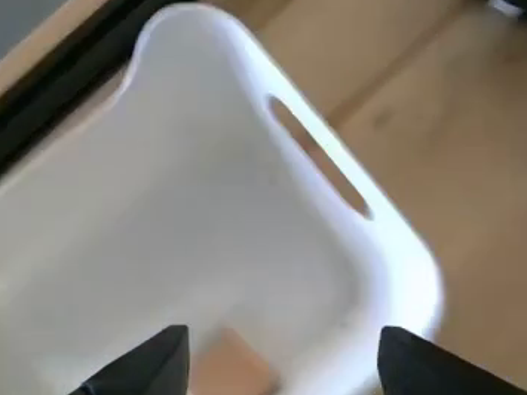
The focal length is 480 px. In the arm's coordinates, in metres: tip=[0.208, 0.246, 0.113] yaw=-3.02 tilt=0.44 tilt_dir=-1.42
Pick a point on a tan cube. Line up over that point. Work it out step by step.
Tan cube: at (233, 379)
Spot straight below the gripper: (273, 330)
Offset right in the image: about -0.019 m
Offset up in the image: about -0.020 m
Image right, in the arm's axes = (cos(yaw), sin(yaw)) = (cos(-3.02), sin(-3.02)) = (-0.993, -0.121)
Image up, in the arm's axes = (-sin(yaw), cos(yaw)) = (0.121, -0.993)
Move = offset right * image right + offset up * image up = -0.019 * (-0.993, -0.121) + (-0.020) * (0.121, -0.993) = (0.016, 0.022) m
New position = tip + move = (0.208, 0.246) + (0.016, 0.022) = (0.224, 0.268) m
Distance to move = sqrt(0.016^2 + 0.022^2) = 0.027 m
Lined up to begin with (within 0.02 m)? 0.027 >= 0.02, so no
